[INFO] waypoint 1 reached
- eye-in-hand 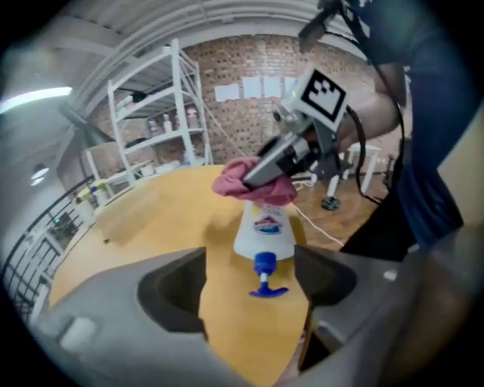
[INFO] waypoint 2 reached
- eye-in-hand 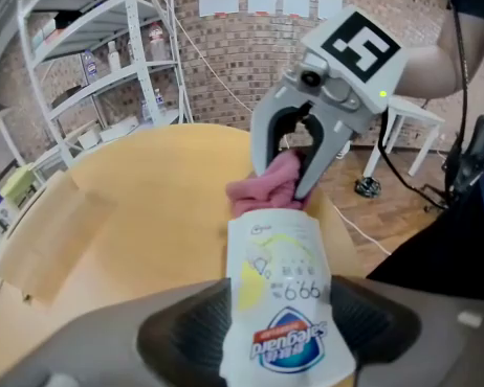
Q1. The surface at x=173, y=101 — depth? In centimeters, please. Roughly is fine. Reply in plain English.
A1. Estimated at 133 cm.

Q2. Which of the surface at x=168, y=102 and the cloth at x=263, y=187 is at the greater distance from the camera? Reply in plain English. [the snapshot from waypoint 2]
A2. The surface at x=168, y=102 lies farther out.

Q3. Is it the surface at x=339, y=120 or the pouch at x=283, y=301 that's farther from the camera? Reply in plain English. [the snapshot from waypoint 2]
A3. The surface at x=339, y=120 is farther.

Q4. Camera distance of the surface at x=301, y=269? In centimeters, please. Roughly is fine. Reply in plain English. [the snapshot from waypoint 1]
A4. I'd estimate 7 cm.

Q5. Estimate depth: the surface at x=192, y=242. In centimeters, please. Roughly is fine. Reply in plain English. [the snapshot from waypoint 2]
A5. 20 cm or so.

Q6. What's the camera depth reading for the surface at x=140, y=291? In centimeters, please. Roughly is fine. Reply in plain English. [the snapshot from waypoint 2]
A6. 16 cm.

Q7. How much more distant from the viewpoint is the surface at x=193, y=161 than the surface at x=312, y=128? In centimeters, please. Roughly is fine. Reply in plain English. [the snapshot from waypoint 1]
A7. Roughly 96 cm.

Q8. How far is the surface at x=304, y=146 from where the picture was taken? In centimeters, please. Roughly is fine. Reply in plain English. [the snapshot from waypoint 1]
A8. That's 12 cm.

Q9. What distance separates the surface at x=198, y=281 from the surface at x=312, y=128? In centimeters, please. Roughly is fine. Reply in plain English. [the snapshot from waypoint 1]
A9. Around 17 cm.

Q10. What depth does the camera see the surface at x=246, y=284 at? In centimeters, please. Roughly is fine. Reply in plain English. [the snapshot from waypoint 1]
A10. Depth: 14 cm.

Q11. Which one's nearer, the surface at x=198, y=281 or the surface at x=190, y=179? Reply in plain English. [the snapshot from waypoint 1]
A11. The surface at x=198, y=281, I think.

